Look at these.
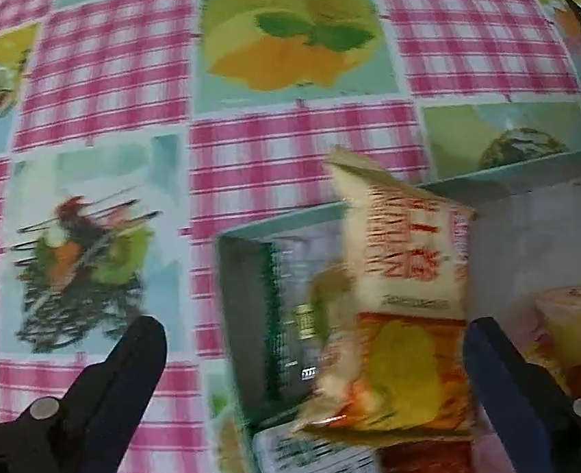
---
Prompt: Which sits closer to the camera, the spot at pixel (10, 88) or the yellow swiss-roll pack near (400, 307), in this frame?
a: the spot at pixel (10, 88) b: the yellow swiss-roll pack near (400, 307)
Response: b

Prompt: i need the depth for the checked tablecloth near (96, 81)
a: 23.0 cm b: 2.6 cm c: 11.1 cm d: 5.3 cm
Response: a

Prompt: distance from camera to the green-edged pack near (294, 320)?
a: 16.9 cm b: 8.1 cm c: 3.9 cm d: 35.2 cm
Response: a

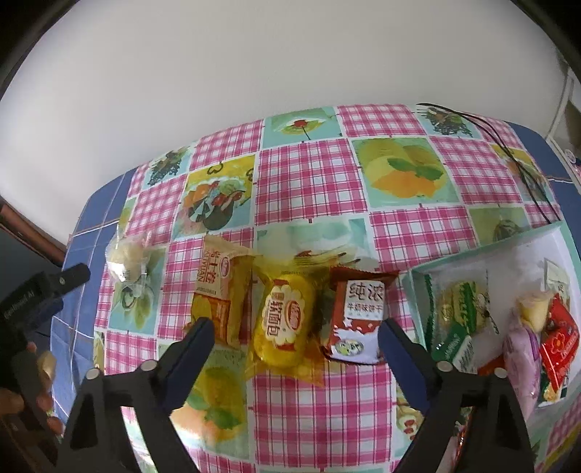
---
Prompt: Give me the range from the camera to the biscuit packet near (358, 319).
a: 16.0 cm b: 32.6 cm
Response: a

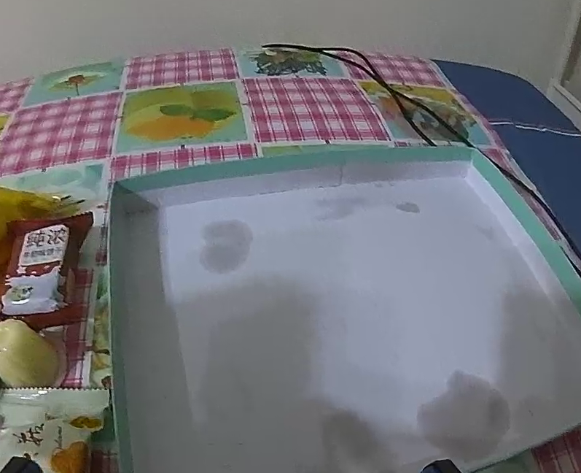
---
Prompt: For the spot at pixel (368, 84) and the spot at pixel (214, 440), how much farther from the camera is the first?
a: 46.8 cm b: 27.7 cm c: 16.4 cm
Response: b

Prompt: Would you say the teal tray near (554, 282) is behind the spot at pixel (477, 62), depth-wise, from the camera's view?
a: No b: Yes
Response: a

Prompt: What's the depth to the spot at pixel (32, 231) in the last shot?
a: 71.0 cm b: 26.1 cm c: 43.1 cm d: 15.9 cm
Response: b

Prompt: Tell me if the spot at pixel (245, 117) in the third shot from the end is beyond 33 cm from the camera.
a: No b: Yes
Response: a

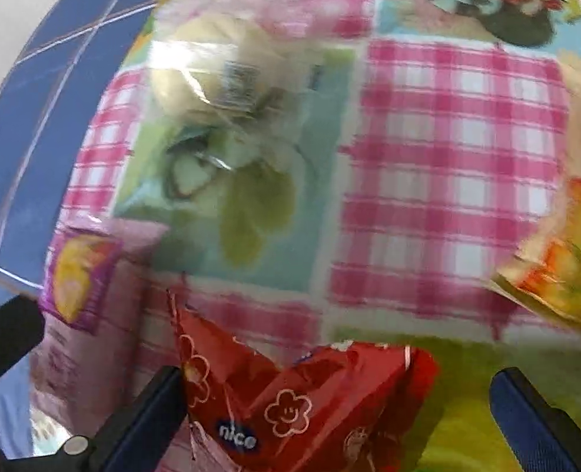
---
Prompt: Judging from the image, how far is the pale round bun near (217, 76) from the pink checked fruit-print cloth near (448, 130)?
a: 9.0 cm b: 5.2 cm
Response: a

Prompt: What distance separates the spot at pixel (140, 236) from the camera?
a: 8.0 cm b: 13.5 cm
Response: b

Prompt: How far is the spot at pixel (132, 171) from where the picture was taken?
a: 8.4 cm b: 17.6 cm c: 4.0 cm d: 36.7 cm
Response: b

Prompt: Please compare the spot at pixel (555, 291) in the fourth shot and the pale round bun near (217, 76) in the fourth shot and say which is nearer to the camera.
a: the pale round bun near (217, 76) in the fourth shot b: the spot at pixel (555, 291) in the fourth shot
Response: b

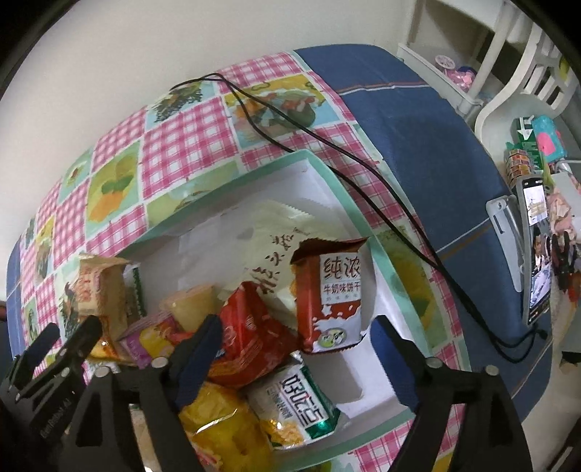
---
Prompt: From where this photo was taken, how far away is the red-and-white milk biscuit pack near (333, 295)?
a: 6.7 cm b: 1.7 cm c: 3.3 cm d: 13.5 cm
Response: d

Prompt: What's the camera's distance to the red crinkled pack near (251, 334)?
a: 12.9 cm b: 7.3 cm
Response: a

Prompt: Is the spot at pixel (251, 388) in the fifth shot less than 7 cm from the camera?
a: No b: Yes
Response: a

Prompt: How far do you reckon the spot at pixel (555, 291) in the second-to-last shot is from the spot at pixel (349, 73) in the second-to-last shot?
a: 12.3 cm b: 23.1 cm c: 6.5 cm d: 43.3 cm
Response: a

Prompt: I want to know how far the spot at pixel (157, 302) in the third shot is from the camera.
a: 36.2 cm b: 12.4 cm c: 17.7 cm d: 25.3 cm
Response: d

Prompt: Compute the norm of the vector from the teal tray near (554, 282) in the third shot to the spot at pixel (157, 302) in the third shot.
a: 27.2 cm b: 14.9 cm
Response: a

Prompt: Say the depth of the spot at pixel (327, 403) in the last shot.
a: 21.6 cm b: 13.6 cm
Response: b

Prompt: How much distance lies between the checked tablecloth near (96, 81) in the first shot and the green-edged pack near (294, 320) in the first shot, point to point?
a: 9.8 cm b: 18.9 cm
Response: b

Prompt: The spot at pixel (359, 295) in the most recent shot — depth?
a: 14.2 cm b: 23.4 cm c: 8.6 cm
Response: a

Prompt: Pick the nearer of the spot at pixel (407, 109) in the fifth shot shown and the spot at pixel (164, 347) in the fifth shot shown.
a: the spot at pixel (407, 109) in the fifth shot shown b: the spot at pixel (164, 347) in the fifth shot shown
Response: b

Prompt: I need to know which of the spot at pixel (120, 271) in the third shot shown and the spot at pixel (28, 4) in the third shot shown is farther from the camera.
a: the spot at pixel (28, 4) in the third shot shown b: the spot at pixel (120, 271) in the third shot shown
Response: a

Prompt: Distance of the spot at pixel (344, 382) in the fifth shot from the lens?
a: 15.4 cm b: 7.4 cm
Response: a

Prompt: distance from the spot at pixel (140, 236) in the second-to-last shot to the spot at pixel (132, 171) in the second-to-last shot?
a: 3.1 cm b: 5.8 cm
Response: b

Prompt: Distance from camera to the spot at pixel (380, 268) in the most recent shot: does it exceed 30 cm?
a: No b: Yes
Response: a

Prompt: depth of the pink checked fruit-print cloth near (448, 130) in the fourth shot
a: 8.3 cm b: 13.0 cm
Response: b

